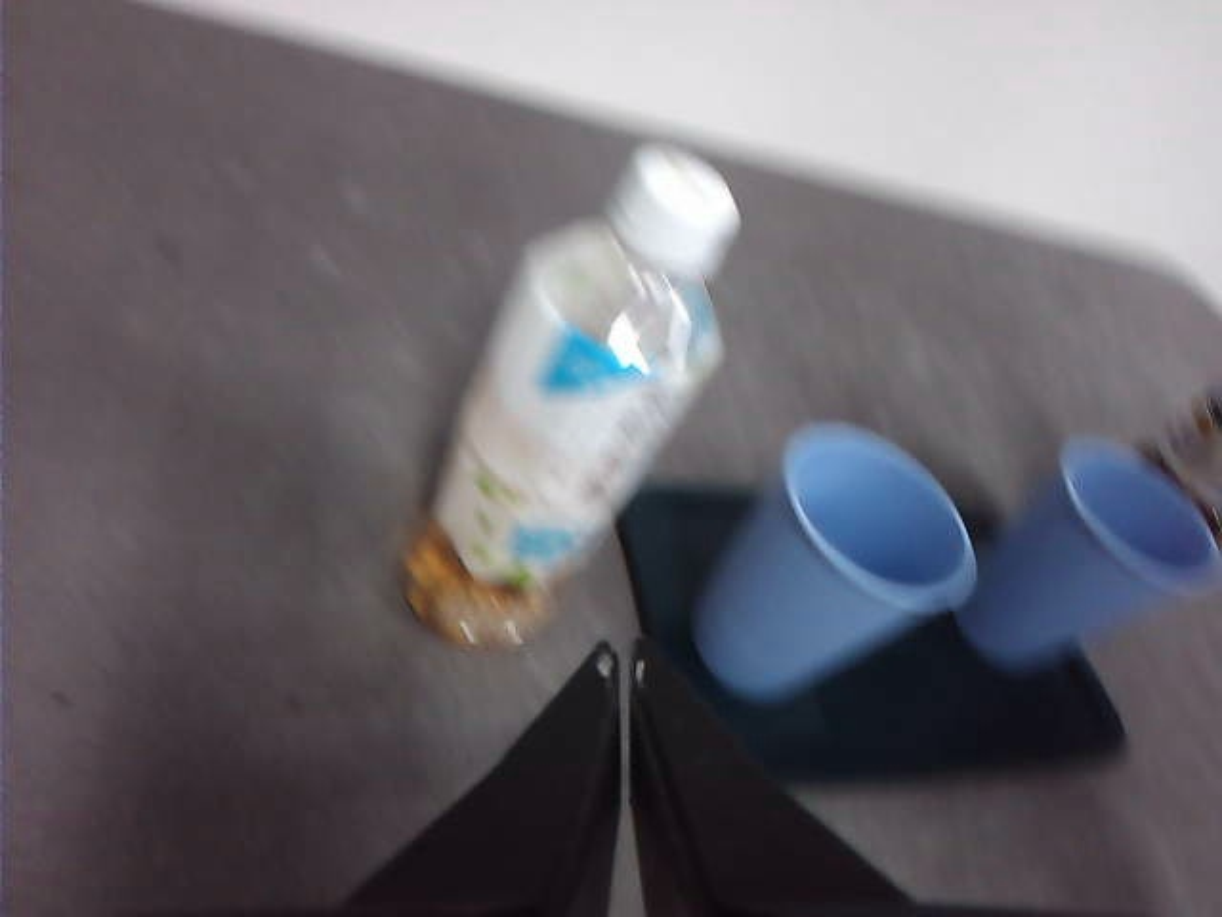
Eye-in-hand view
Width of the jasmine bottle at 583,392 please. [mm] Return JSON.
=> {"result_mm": 63}
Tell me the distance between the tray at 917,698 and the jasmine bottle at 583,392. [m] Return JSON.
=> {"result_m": 0.268}
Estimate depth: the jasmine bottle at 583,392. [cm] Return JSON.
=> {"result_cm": 25.0}
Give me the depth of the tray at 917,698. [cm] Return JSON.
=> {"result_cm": 42.3}
